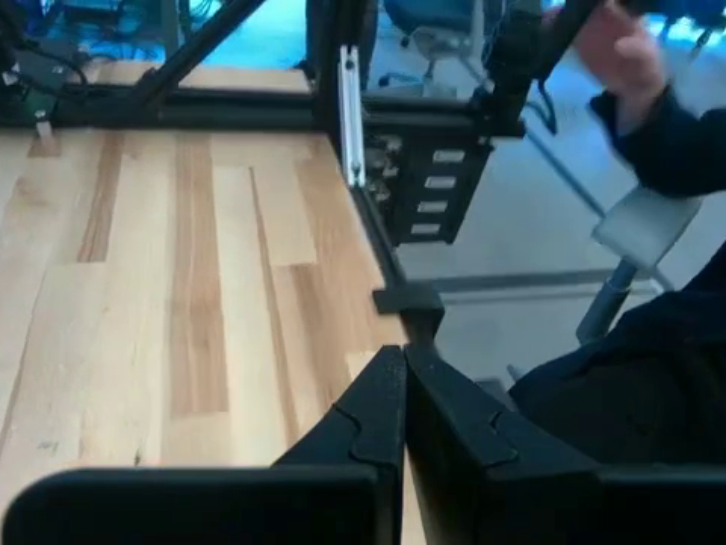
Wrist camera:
### Need the closer of pixel 357,97 and pixel 12,312 to the camera.
Looks like pixel 12,312.

### Where along the depth axis is pixel 40,271, counting from the camera?
It's about 383 millimetres away.

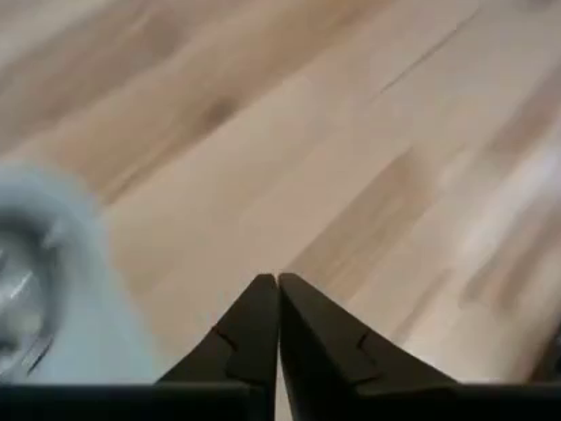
### Need the closer of pixel 268,33 and pixel 518,196 to the camera.
Looks like pixel 268,33.

### Where along the depth axis is pixel 283,42, counting from the camera?
It's about 262 millimetres away.

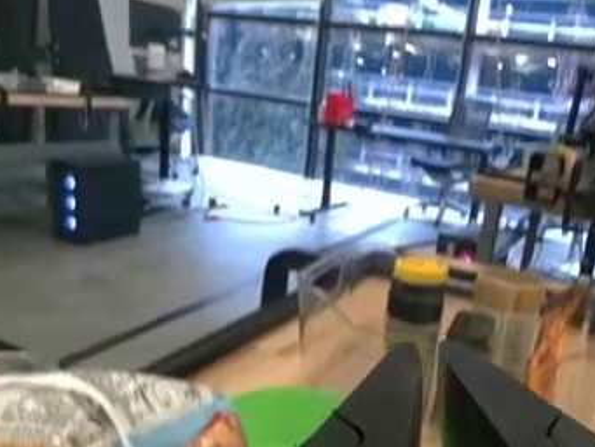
### Need the closer of pixel 229,280 and pixel 285,119 to the camera.
Looks like pixel 229,280.

### Where along the depth axis is pixel 391,109, counting from the camera?
It's about 4980 millimetres away.

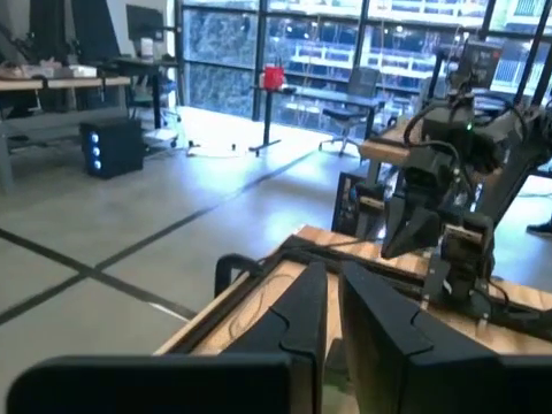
### Need the closer of pixel 467,248 and pixel 99,278 to the camera.
Looks like pixel 467,248.

### Where along the depth axis is pixel 73,339, counting from the camera?
It's about 1719 millimetres away.

